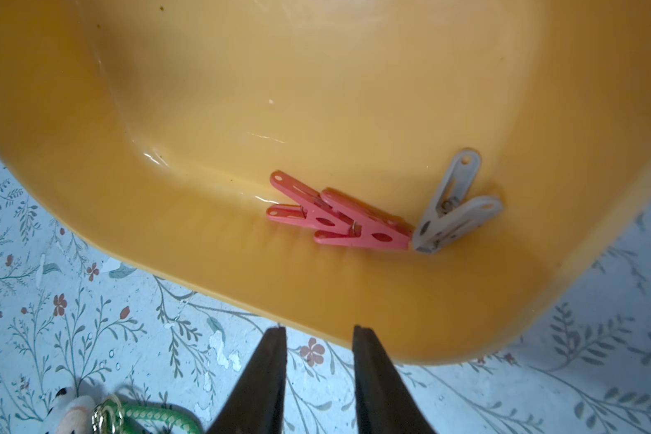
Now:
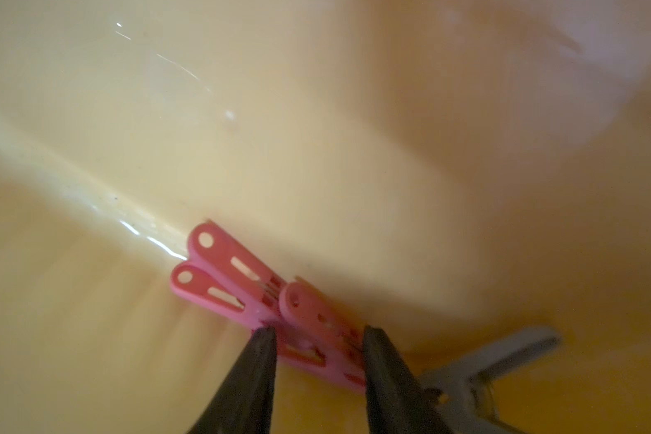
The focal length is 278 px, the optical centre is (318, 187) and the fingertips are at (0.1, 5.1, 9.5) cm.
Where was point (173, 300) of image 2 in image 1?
[269, 226]
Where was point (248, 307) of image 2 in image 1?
[308, 211]
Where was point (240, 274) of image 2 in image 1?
[299, 192]
